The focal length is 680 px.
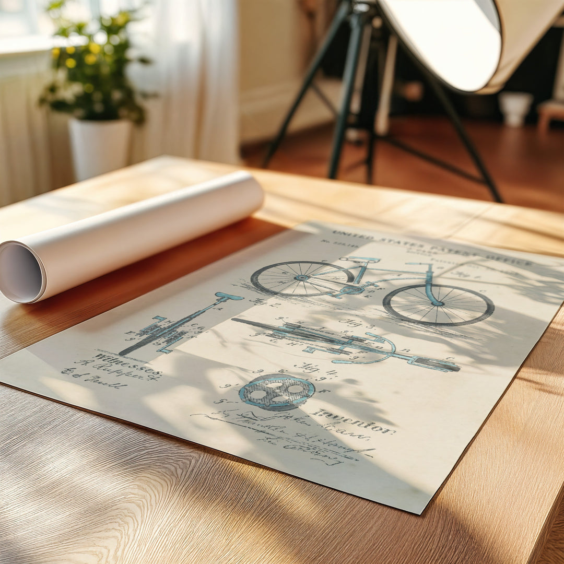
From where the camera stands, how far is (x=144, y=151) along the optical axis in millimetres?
2867

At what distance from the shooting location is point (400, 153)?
12.0 ft

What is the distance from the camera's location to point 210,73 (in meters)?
2.92

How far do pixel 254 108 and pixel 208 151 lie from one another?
2.20ft

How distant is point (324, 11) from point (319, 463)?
12.2 feet

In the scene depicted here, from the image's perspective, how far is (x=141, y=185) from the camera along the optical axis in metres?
1.21

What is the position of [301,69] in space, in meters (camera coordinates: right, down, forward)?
(0.11, -1.20, 3.86)

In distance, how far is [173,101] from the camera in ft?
9.32

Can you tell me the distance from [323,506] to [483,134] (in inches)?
153

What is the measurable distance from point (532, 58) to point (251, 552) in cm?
428

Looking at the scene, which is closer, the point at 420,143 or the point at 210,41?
the point at 210,41

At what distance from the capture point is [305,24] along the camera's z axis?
12.5 feet

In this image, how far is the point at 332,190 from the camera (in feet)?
4.05

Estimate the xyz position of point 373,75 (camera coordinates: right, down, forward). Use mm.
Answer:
(238, -540, 1789)

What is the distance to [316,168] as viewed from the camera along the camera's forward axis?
326 cm

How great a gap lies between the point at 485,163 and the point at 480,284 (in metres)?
2.77

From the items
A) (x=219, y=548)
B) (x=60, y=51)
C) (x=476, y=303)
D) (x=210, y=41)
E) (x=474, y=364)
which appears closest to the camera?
(x=219, y=548)

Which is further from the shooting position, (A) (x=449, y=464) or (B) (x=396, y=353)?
(B) (x=396, y=353)

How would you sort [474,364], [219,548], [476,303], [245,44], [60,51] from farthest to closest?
[245,44] > [60,51] > [476,303] > [474,364] > [219,548]

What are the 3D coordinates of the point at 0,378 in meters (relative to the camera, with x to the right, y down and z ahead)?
(-0.25, 0.08, 0.60)

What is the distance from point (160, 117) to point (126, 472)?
250 centimetres

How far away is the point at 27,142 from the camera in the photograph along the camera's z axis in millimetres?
2414

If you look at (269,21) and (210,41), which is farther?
(269,21)
